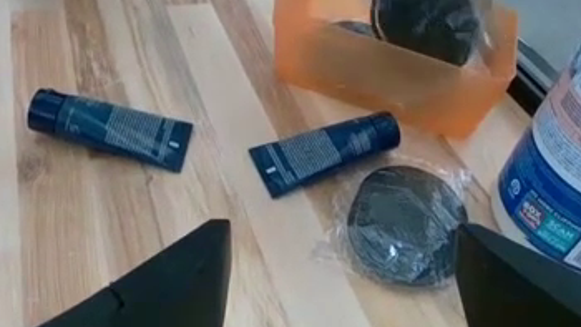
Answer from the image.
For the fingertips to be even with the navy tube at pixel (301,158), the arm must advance 0.25 m.
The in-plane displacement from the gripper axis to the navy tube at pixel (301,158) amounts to 0.01 m to the left and 0.08 m down.
